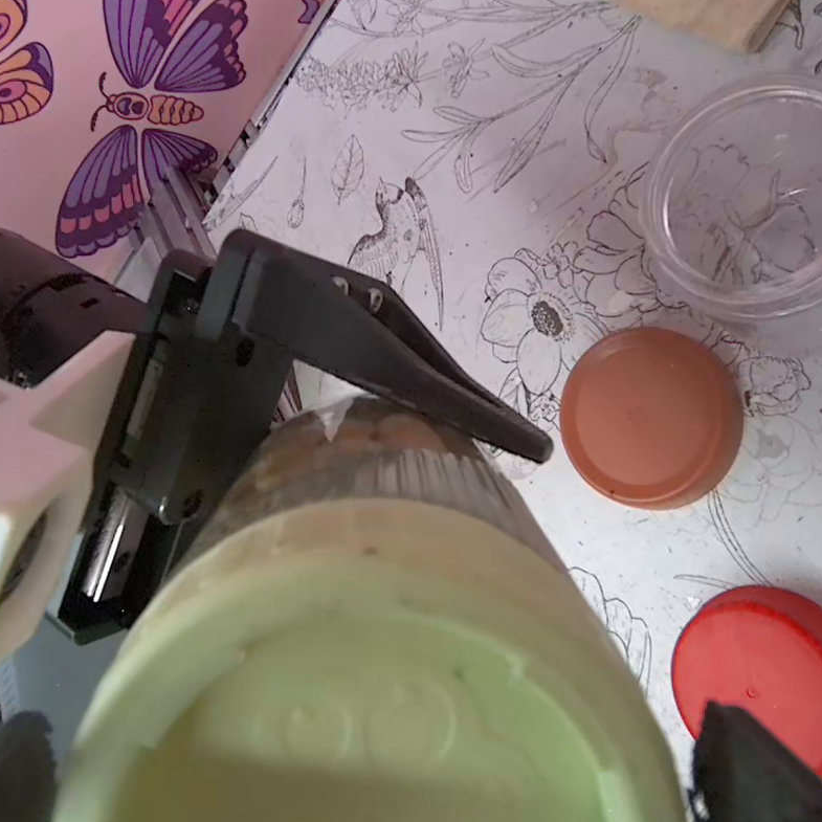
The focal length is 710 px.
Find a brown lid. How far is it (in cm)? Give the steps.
Pixel: (650, 397)
Endpoints: (560, 418), (742, 418)
Size in the image = 742 - 560 = 182 px
Actual size ~ 8.3 cm
Distance from the camera = focal length * actual size / size in the image = 710 * 8.3 / 182 = 32.4 cm
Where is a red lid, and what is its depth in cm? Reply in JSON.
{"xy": [769, 659], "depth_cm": 28.0}
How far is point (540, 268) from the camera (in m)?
0.413
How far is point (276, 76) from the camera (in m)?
0.699
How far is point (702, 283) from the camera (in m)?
0.254
